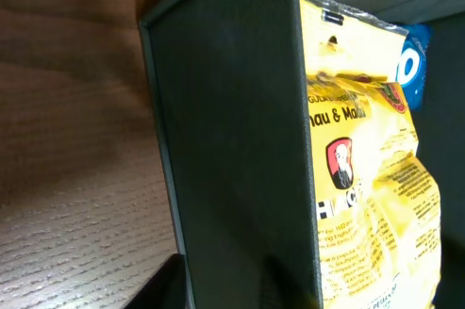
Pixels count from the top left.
To center the yellow packet at (x=376, y=190) on the tool axis, the gripper moves 64 mm right and 7 mm up.
Looking down the gripper's axis, the fingertips are behind the yellow packet at (x=376, y=190) by 35 mm.
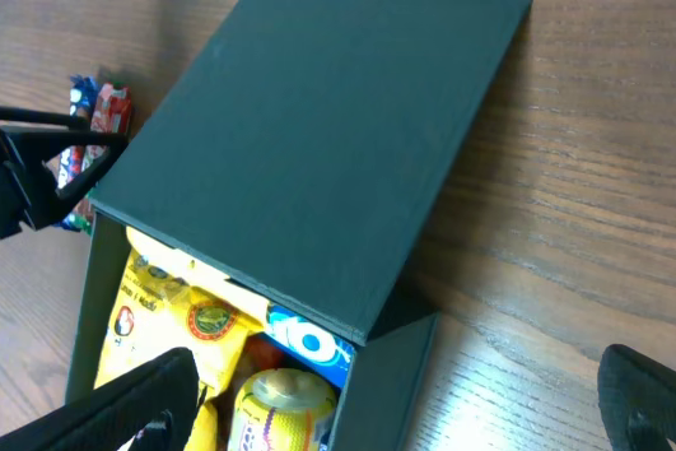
To center the lid at (x=278, y=172) on the tool axis, the gripper moves 57 mm left and 11 mm up.
Looking down the gripper's axis, the fingertips are behind the blue snack bar at (x=321, y=349) by 97 mm.
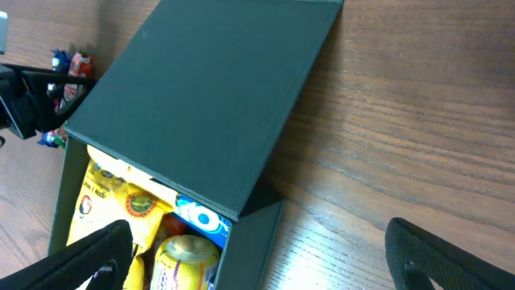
To center the lid at (x=185, y=109) on the tool axis, the gripper moves 55 mm left and 11 mm up.
Looking down the gripper's axis, the fingertips are behind the lid at (x=185, y=109) by 124 mm.
